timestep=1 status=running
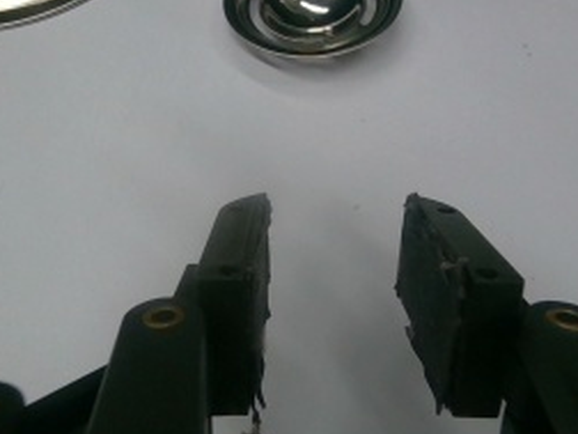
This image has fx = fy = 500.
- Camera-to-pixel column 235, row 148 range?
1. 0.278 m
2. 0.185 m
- 2
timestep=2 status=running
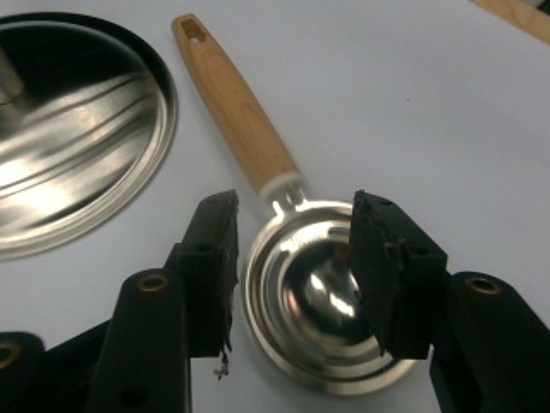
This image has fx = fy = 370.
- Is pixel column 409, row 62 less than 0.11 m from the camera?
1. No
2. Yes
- 1
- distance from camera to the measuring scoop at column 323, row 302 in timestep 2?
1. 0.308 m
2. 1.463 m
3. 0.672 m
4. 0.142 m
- 4
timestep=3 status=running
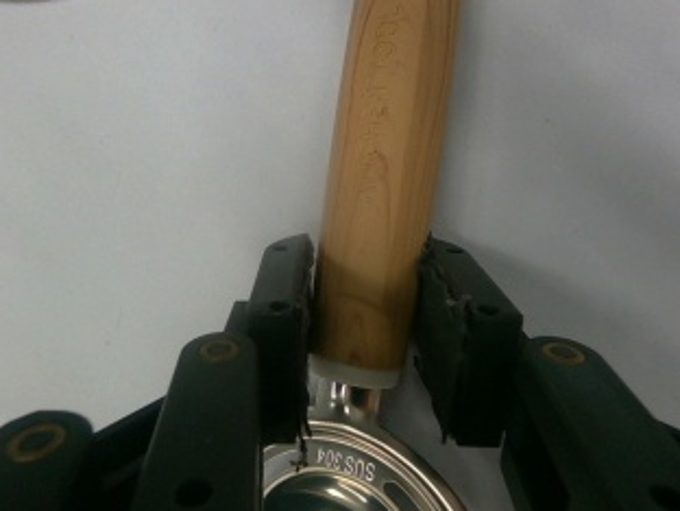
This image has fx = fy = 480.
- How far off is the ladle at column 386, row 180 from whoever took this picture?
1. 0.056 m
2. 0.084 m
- 2
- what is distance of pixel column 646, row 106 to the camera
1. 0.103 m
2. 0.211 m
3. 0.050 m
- 1
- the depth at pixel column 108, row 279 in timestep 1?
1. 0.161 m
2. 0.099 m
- 1
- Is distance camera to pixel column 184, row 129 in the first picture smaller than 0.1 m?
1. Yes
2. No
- 2
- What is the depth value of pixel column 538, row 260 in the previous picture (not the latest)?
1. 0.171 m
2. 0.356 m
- 1
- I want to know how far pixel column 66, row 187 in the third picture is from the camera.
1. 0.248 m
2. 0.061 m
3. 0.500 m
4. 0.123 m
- 4
